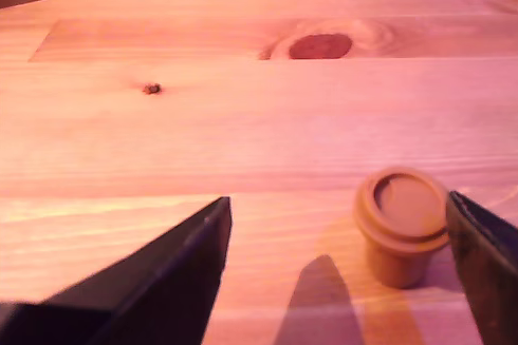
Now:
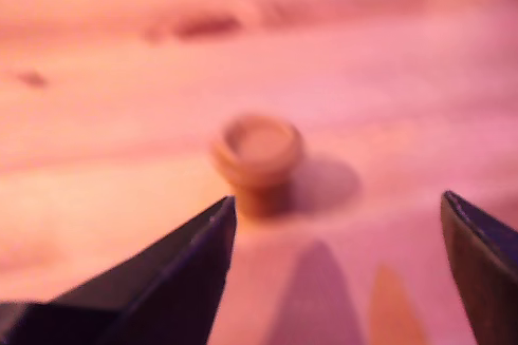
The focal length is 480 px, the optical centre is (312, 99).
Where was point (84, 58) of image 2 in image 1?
[199, 70]
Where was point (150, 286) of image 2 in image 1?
on the gripper
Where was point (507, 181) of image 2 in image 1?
out of view
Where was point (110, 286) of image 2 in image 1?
on the gripper
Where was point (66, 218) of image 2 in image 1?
hidden
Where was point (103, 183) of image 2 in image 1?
hidden
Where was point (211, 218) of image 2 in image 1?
on the gripper
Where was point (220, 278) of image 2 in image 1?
on the gripper
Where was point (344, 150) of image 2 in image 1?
hidden
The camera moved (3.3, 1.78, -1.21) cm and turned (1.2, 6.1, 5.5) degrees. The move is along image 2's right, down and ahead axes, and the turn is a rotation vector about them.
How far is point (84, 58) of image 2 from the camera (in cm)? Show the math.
Match in image 1: (199, 70)
Lens distortion: small
Without the rotation = (199, 70) rotated by (-1.2, -6.1, -5.5) degrees = (142, 93)
Disparity in x = 142 - 84 = 58 px
Pixels from centre = 142 - 312 = -170 px
Depth = (focal length * move right - pixels from centre * move ahead) / disparity = (480 * 3.3 - (-170) * (-1.21)) / 58 = (1584 - 205.7) / 58 = 1378.3 / 58 = 23.8 cm
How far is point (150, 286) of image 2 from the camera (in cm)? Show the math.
Match in image 1: it moves with the camera, so can't triangulate
Depth ~ 8.6 cm
